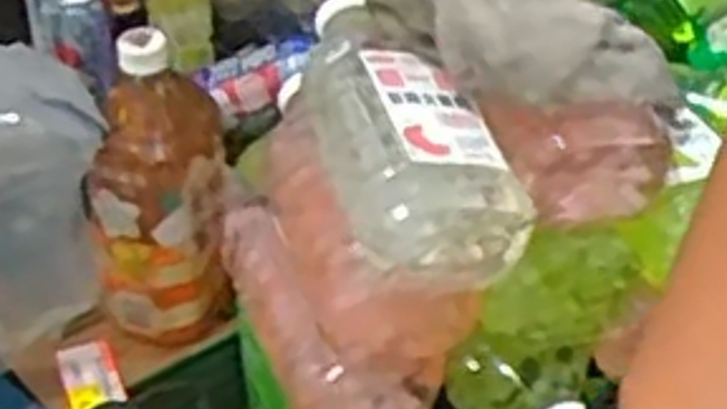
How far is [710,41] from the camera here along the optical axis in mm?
1081

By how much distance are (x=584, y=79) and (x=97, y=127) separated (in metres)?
0.295

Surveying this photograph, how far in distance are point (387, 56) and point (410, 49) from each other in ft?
0.047

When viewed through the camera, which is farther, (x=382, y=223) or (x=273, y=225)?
(x=273, y=225)

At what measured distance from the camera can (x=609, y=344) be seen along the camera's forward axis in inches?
35.76

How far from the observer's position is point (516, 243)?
81.7cm

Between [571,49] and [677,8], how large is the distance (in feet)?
1.106

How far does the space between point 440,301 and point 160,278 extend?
22.4cm

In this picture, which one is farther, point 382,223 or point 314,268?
point 314,268

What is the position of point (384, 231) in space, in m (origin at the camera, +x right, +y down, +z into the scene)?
(0.012, 0.014, 0.783)

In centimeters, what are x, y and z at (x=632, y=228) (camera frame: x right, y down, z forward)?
(16.0, 1.4, 86.1)

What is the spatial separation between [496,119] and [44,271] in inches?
14.15

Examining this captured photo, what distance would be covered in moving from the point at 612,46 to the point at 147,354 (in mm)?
397

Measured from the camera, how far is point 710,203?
383mm

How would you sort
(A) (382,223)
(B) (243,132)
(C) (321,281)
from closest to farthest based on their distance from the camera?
1. (A) (382,223)
2. (C) (321,281)
3. (B) (243,132)

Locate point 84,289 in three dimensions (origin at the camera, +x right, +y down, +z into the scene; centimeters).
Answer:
(-18.7, 5.7, 101.1)

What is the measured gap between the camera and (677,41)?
1157 mm

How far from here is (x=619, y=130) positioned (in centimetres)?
82.9

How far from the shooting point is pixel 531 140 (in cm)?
82.1

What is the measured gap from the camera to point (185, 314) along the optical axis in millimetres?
1034

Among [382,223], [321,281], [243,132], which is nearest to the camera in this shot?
[382,223]

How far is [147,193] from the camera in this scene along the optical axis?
954 millimetres

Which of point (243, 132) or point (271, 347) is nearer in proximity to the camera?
point (271, 347)
